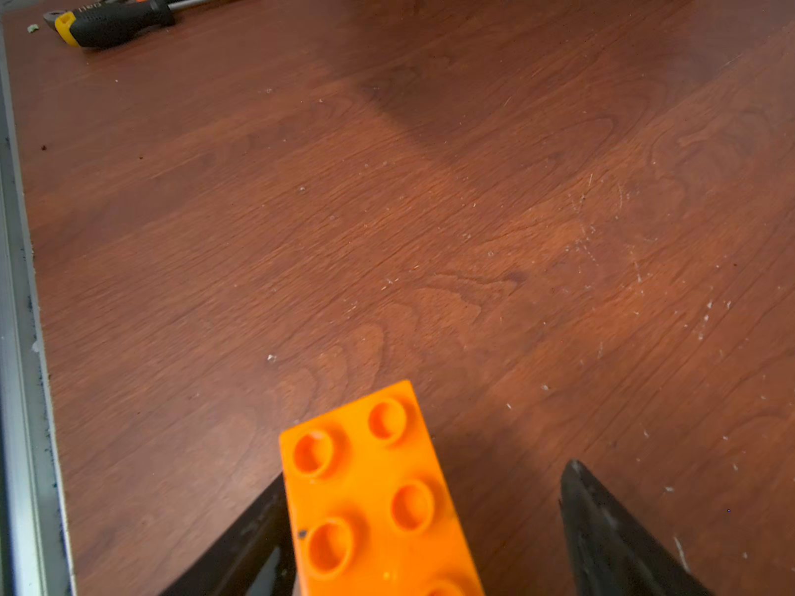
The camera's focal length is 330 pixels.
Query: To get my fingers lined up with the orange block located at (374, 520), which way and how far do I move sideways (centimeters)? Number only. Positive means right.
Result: -1.2
